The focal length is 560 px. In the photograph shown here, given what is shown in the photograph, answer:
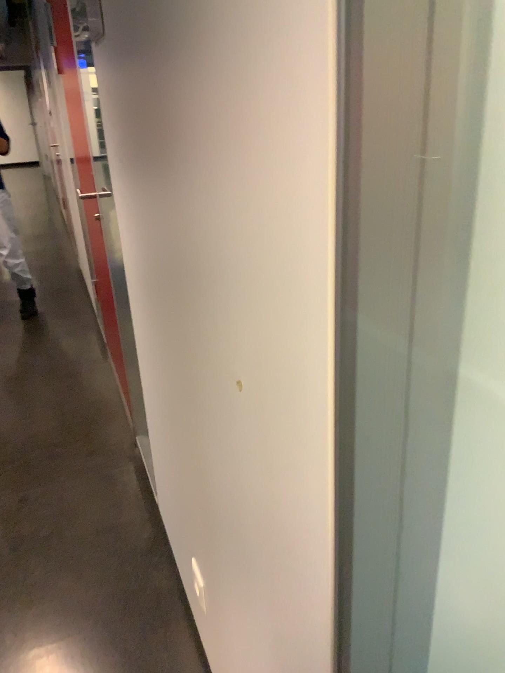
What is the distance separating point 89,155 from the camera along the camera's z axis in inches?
75.6

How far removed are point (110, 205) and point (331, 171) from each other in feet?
6.27

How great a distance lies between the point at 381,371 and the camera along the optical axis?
406 mm

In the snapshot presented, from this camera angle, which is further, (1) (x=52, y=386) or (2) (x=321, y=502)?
(1) (x=52, y=386)

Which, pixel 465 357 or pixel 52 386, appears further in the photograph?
pixel 52 386

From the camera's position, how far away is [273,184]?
1.45 feet

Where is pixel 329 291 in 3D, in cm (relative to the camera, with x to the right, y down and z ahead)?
(5, -3, 38)

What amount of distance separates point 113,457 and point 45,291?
8.05 feet

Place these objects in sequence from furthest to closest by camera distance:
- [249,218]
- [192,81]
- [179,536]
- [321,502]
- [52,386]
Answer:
[52,386], [179,536], [192,81], [249,218], [321,502]

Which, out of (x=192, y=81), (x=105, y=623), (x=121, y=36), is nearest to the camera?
(x=192, y=81)

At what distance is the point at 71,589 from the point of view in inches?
67.7

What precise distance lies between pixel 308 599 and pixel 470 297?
330 millimetres

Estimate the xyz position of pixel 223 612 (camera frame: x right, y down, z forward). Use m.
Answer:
(-0.05, 0.52, 1.04)

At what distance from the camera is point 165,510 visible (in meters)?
1.60

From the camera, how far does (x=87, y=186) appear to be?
2.00 metres

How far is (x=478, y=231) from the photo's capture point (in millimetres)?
397

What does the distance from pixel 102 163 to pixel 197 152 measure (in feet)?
4.70

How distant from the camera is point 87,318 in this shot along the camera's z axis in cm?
389

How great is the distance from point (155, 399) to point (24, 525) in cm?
102

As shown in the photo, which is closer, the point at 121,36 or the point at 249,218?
the point at 249,218

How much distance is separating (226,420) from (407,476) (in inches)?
13.5

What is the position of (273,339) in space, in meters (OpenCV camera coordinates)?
(0.02, 0.01, 0.50)

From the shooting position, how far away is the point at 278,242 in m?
0.45
